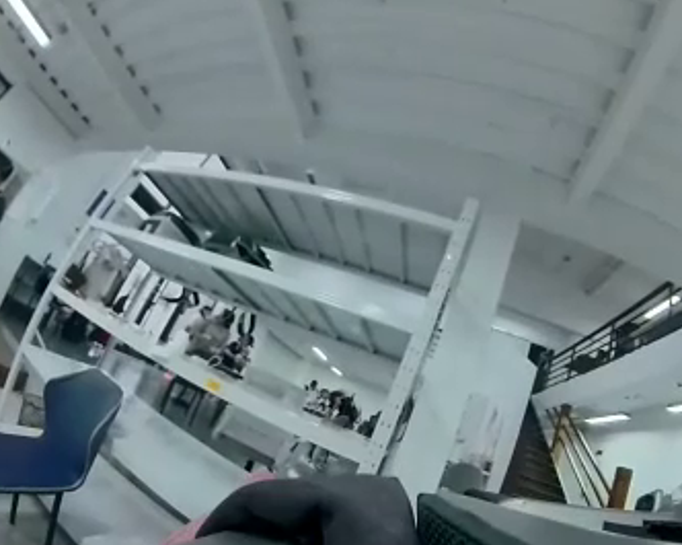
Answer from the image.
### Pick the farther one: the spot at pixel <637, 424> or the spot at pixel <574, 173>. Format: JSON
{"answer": "spot at pixel <637, 424>"}

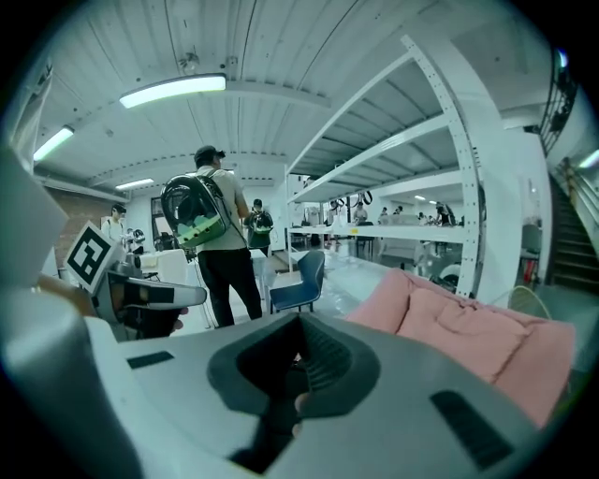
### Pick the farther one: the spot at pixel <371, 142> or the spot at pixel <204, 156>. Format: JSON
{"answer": "spot at pixel <371, 142>"}

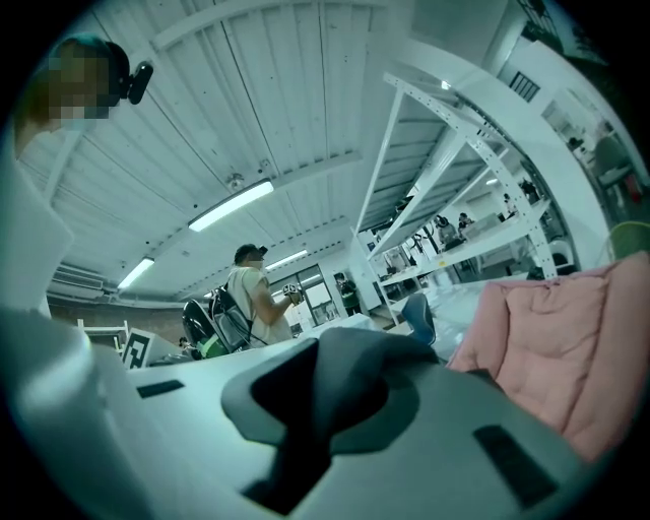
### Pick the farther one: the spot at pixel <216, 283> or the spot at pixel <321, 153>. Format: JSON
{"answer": "spot at pixel <216, 283>"}

